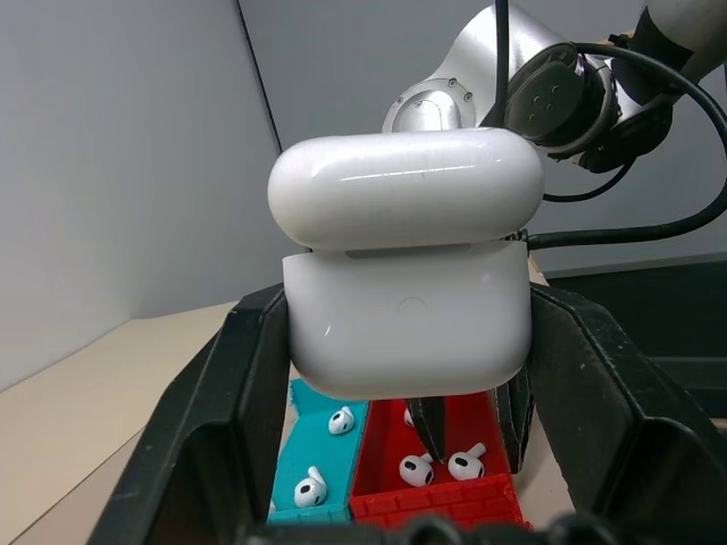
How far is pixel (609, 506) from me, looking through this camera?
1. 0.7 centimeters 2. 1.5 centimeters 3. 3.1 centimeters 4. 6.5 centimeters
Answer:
4. 6.5 centimeters
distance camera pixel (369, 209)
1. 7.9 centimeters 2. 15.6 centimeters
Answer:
1. 7.9 centimeters
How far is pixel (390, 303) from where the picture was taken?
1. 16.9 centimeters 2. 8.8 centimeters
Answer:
2. 8.8 centimeters
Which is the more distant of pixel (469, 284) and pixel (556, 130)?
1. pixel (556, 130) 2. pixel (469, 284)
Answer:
1. pixel (556, 130)
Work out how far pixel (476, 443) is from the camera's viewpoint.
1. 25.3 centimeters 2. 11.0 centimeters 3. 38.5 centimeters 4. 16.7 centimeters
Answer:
1. 25.3 centimeters
